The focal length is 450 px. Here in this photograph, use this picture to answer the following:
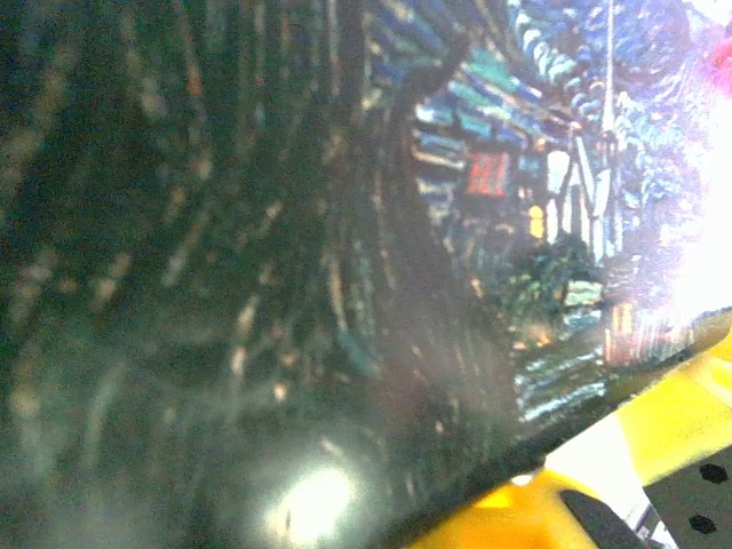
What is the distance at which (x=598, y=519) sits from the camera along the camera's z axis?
5.7 cm
